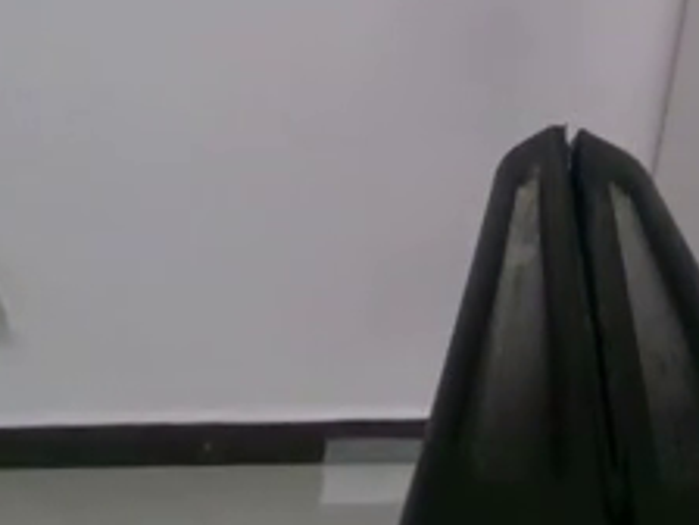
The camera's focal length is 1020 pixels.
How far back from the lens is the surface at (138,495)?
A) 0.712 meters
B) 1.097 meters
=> B
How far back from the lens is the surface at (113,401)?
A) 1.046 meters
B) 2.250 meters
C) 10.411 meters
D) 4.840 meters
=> A
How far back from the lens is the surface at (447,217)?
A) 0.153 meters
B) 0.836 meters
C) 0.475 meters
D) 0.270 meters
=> B
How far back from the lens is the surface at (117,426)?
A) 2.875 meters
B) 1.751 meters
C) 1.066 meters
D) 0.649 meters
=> C
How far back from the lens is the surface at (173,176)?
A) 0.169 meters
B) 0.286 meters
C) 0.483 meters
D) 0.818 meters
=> D
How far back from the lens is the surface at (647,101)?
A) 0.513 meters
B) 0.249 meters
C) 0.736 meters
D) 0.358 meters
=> C
